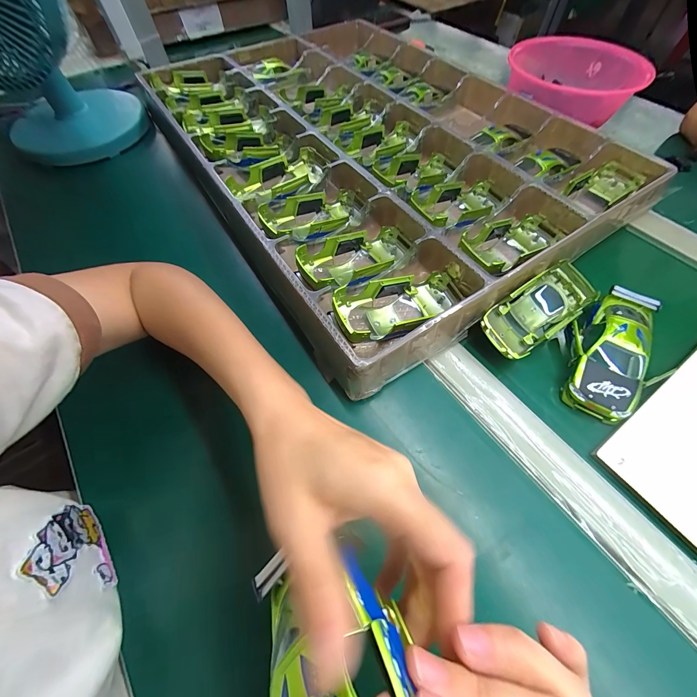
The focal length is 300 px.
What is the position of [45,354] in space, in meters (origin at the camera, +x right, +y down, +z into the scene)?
(-0.175, 0.004, 0.173)

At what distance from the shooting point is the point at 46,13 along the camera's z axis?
13.86 inches

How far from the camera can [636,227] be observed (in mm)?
378

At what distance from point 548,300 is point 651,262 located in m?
0.426

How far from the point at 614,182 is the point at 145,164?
736mm

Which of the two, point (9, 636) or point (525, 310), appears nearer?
point (9, 636)

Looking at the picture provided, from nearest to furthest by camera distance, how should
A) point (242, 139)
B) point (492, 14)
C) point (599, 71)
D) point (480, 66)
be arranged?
point (242, 139) → point (599, 71) → point (480, 66) → point (492, 14)

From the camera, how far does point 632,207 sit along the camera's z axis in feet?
1.115

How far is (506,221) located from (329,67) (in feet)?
1.419

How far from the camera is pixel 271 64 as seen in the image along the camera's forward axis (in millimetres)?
535

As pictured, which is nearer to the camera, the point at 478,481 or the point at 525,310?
the point at 478,481

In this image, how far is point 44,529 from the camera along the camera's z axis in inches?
6.65

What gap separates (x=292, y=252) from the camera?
0.329 m

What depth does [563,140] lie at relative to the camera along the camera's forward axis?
41.7 cm

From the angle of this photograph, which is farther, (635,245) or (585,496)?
(635,245)

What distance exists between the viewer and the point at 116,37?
51.8 centimetres

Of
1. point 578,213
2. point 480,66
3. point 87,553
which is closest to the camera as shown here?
point 87,553

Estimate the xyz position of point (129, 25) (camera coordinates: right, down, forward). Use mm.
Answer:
(-352, -518, 480)

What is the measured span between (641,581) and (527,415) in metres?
0.123

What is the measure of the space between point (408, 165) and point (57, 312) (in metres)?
0.398

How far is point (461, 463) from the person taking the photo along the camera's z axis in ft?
0.821

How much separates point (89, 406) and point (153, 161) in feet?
1.610

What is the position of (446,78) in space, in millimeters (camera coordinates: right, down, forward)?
(180, -496, 549)
